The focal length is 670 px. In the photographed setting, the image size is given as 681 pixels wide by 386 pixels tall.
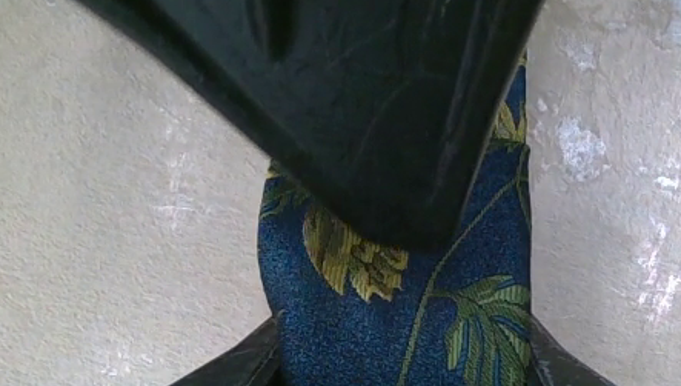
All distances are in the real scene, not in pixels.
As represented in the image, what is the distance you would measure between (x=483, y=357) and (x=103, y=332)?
0.100 meters

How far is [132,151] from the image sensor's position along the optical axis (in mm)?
167

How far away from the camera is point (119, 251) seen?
0.166 m

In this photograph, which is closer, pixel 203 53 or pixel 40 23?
pixel 203 53

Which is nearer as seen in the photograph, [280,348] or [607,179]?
[280,348]

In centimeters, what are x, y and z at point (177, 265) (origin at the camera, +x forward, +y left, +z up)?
(16.3, 3.7, -1.7)

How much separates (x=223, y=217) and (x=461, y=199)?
9.5 centimetres

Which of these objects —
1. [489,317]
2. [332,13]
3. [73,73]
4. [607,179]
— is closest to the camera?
[332,13]

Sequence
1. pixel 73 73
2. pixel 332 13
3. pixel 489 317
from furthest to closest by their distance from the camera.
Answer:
pixel 73 73, pixel 489 317, pixel 332 13

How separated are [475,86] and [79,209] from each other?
0.421 feet

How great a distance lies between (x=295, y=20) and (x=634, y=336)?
0.399 ft

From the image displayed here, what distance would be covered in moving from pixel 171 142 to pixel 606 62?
106mm

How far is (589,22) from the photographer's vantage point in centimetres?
15.4

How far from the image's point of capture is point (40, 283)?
168 millimetres

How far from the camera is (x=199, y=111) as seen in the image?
0.542 ft

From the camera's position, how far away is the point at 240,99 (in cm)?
6.9

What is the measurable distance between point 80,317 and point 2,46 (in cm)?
6.8

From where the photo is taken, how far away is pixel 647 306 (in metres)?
0.147

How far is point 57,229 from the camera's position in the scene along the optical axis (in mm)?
168

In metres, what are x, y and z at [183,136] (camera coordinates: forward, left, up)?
(0.166, 0.036, 0.013)

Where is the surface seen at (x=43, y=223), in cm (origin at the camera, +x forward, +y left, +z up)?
(16.9, 6.9, -0.7)

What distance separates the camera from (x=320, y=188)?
0.252 feet

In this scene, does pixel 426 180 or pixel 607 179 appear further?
pixel 607 179
